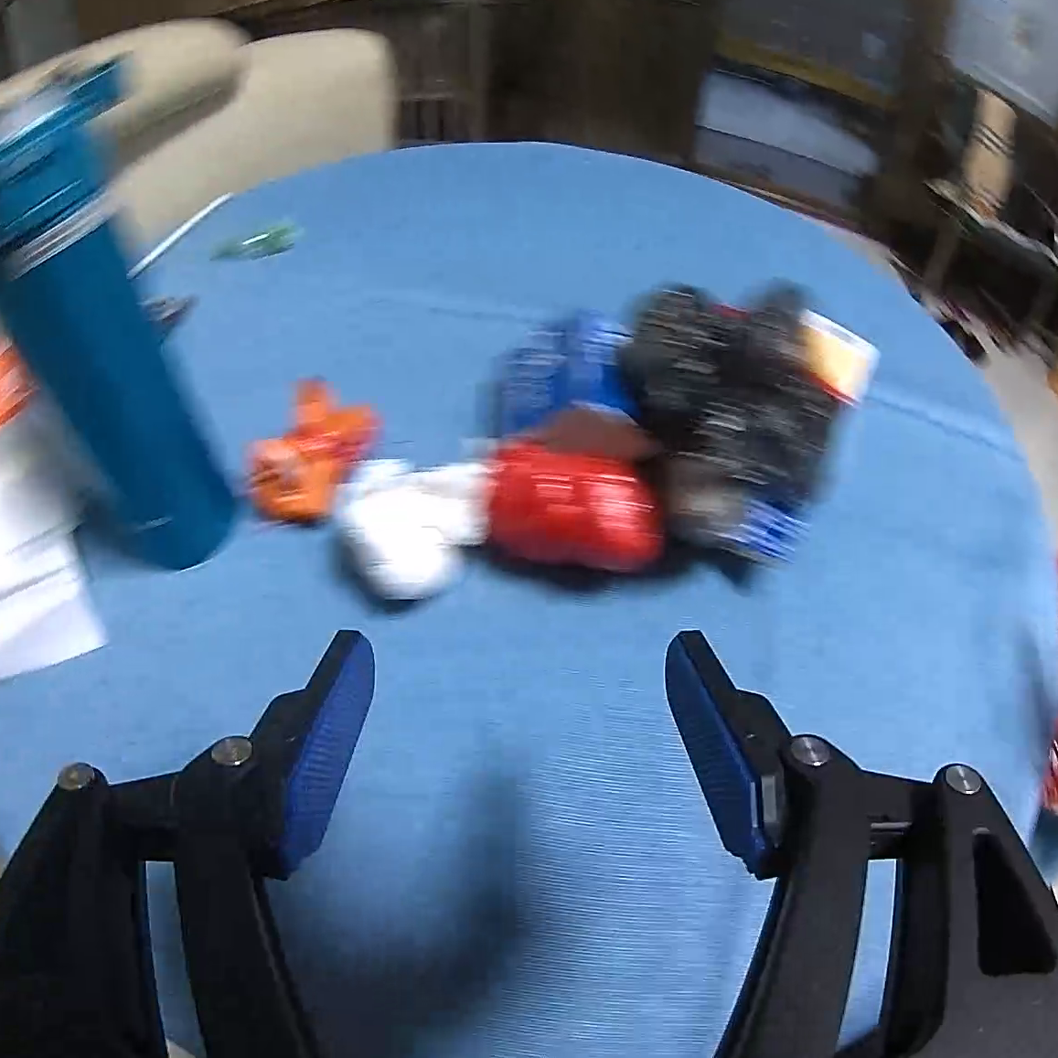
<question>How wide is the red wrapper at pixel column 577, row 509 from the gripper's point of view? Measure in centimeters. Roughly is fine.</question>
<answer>Around 5 cm</answer>
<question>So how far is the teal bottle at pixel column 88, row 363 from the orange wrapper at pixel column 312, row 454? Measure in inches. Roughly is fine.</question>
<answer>Around 5 in</answer>
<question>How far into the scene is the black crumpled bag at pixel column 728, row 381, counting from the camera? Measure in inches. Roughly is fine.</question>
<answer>Around 9 in</answer>
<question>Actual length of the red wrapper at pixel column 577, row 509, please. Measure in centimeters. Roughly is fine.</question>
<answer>Around 8 cm</answer>
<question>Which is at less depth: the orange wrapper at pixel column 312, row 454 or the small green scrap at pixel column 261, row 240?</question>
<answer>The orange wrapper</answer>
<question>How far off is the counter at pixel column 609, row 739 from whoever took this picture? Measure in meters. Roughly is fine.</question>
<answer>Around 0.21 m</answer>
